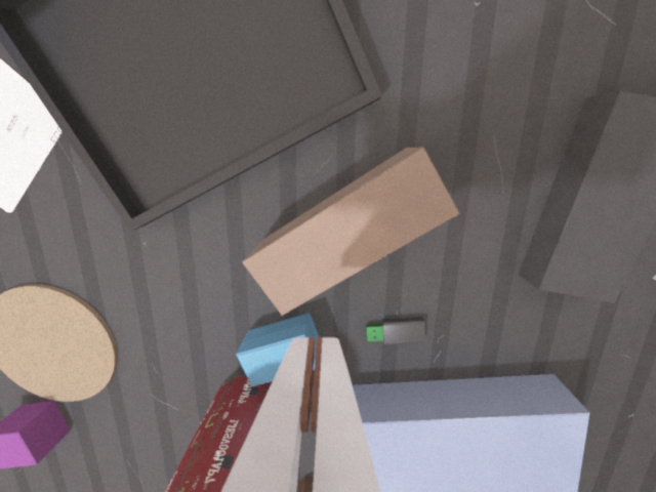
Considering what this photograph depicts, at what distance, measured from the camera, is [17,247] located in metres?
0.232

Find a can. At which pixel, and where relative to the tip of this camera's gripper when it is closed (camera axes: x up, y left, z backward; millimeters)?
(219, 437), offset (-75, 61, -57)

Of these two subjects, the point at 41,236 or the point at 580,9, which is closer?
the point at 580,9

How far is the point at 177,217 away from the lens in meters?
0.219

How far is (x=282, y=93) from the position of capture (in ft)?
0.624

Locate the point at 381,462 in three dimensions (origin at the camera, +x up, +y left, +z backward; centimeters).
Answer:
(-15.3, -3.8, -22.4)

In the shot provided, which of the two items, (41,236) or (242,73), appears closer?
(242,73)

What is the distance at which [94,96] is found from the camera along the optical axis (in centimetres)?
19.6

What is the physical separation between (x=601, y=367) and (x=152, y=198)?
1.130 feet

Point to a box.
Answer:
(475, 435)

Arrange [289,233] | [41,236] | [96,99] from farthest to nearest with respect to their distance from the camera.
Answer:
[41,236] > [96,99] > [289,233]

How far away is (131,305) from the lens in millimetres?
241

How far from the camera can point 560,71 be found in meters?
0.182

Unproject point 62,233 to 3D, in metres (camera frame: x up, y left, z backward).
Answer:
(0.009, 0.190, -0.227)

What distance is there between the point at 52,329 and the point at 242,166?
0.204 metres

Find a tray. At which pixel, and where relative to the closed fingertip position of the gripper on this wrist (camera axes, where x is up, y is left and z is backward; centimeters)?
(186, 86), offset (13.8, 8.0, -5.4)

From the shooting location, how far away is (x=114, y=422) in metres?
0.276

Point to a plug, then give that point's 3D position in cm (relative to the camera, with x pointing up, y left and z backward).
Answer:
(397, 331), at (-6.1, -5.0, -22.7)

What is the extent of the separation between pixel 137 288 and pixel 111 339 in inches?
1.99

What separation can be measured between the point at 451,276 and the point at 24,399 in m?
0.369

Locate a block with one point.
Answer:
(352, 230)

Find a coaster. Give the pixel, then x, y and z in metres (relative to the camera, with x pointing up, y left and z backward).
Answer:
[54,343], at (-0.077, 0.215, -0.250)

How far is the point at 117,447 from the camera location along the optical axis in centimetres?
28.4
